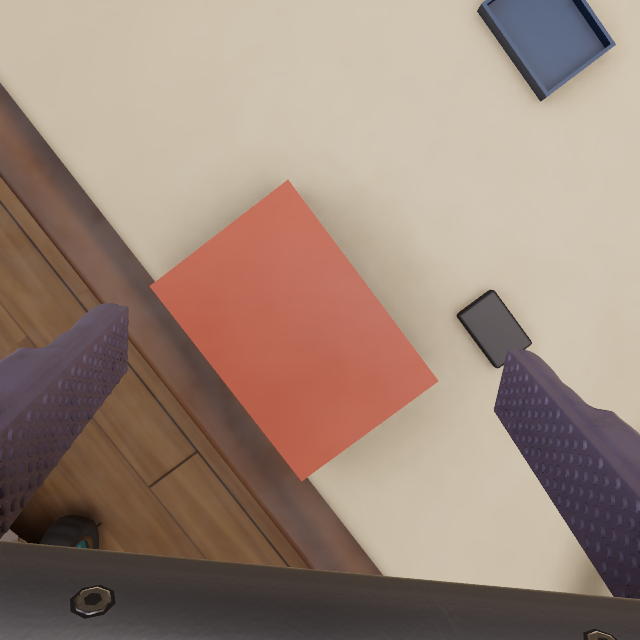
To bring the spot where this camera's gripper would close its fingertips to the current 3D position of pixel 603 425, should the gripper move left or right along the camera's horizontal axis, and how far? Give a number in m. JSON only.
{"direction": "right", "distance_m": 0.073}

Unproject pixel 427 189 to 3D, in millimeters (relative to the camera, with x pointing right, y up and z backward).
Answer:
(62, 75, -347)

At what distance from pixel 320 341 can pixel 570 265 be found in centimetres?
15.6

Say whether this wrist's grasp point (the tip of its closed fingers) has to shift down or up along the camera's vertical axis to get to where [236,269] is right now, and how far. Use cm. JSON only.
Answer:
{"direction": "up", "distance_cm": 4.0}

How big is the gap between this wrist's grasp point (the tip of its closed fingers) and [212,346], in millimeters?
119

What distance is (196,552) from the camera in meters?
1.175

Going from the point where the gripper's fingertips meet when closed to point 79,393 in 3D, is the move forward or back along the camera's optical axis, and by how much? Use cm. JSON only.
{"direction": "back", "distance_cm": 4.7}

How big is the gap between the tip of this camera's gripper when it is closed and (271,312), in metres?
0.108

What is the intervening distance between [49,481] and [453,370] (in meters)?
1.047

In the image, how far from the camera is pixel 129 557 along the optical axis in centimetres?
7.4

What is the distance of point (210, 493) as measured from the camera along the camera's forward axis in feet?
3.817

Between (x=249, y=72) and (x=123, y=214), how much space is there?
0.109 metres

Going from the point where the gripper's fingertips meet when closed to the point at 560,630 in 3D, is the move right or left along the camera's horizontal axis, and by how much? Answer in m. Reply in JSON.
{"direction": "right", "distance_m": 0.029}

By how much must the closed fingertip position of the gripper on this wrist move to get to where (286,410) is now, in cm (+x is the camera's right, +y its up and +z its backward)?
(-1.7, -3.4, -10.8)

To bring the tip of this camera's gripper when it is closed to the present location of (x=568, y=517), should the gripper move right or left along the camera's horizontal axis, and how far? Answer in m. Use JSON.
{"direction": "right", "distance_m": 0.063}

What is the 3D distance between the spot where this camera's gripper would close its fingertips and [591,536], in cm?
10.0

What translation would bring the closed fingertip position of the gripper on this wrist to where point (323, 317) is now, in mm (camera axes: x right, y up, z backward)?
(3, 15, -104)

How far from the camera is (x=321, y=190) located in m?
0.348

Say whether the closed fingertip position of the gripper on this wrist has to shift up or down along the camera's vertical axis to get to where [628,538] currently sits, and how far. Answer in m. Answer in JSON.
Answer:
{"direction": "down", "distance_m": 0.032}

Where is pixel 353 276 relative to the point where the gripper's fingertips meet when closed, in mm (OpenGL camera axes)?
(18, 36, -101)
